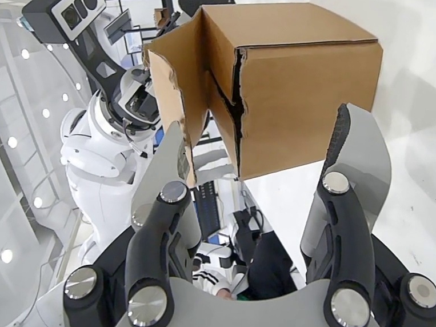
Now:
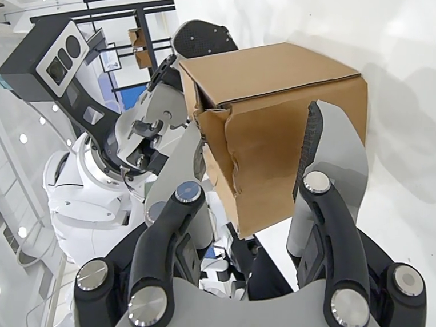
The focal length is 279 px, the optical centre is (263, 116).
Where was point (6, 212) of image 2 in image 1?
[24, 182]
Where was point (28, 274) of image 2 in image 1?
[39, 242]
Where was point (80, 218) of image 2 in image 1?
[89, 172]
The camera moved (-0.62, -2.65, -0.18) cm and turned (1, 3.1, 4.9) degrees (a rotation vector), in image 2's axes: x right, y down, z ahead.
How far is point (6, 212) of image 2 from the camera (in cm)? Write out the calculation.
Match in image 1: (24, 182)
Lens distortion: too large to triangulate
Estimated depth ≈ 380.5 cm
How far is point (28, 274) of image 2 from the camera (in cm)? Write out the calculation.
Match in image 1: (39, 242)
Lens distortion: too large to triangulate
Estimated depth ≈ 389.5 cm
